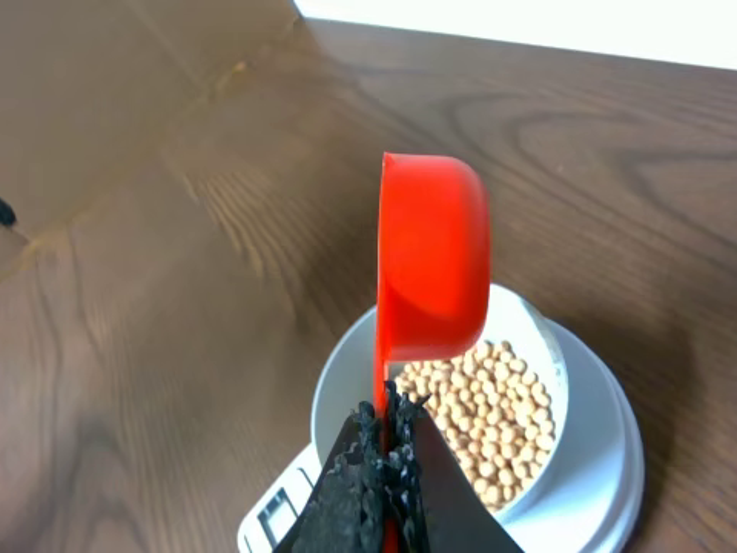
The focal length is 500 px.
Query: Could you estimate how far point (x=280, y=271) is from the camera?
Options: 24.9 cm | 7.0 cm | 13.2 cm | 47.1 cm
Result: 47.1 cm
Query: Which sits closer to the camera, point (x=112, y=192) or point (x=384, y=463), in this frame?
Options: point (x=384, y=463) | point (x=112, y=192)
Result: point (x=384, y=463)
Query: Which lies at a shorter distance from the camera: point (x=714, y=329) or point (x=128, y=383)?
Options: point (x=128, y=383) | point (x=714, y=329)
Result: point (x=714, y=329)
